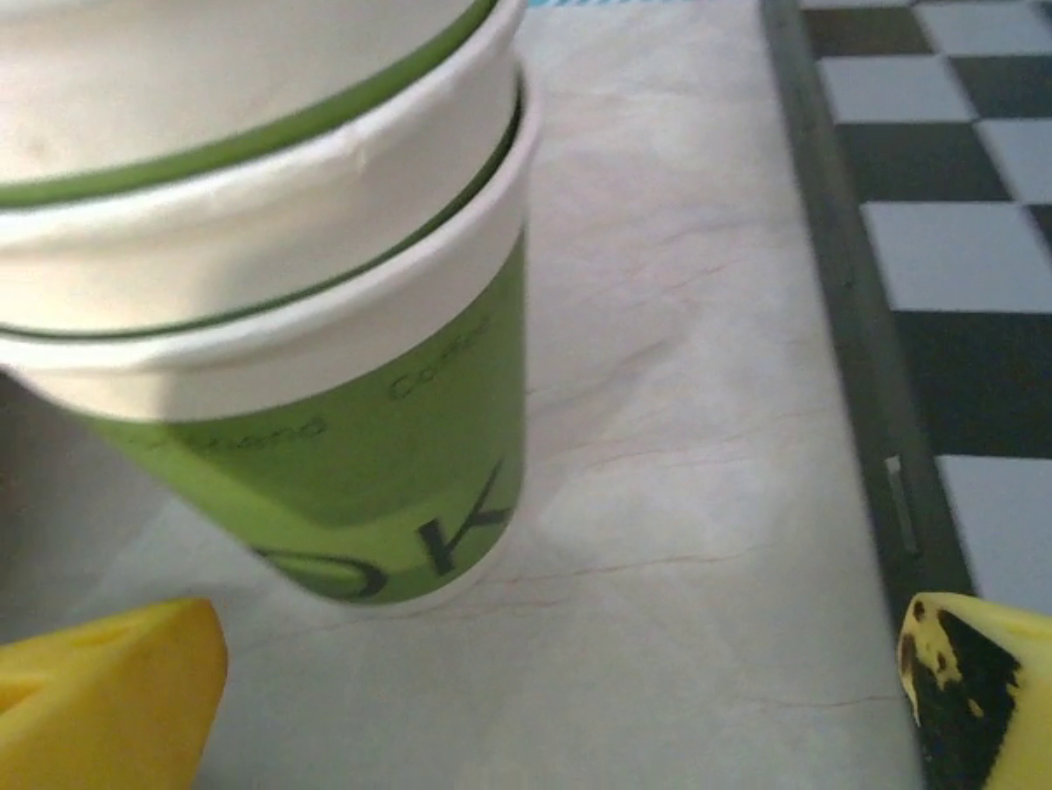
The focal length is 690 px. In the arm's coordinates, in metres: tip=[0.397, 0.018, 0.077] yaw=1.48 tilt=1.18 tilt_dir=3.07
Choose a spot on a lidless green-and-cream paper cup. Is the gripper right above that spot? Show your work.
Lidless green-and-cream paper cup: pixel (343, 423)
Spot straight below the gripper: (576, 750)
Gap right in the image ~ -0.028 m
Gap up in the image ~ 0.020 m
Image right, in the arm's axes = (cos(yaw), sin(yaw)) = (cos(1.48), sin(1.48)) = (0.091, 0.996)
Image up, in the arm's axes = (-sin(yaw), cos(yaw)) = (-0.996, 0.091)
Move = gap right * image right + gap up * image up = -0.028 * (0.091, 0.996) + 0.020 * (-0.996, 0.091) = (-0.022, -0.026) m
New position = tip + move = (0.397, 0.018) + (-0.022, -0.026) = (0.375, -0.008) m
Distance to move = sqrt((-0.022)**2 + (-0.026)**2) = 0.034 m
Lined up (within 0.02 m)? 0.034 >= 0.02, so no
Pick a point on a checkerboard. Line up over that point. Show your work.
Checkerboard: pixel (968, 63)
Spot straight below the gripper: (576, 750)
Gap right in the image ~ 0.135 m
Gap up in the image ~ 0.190 m
Image right, in the arm's axes = (cos(yaw), sin(yaw)) = (cos(1.48), sin(1.48)) = (0.091, 0.996)
Image up, in the arm's axes = (-sin(yaw), cos(yaw)) = (-0.996, 0.091)
Move = gap right * image right + gap up * image up = 0.135 * (0.091, 0.996) + 0.190 * (-0.996, 0.091) = (-0.177, 0.152) m
New position = tip + move = (0.397, 0.018) + (-0.177, 0.152) = (0.220, 0.170) m
Distance to move = sqrt((-0.177)**2 + 0.152**2) = 0.233 m
Lined up before the move (within 0.02 m)? 0.233 >= 0.02, so no
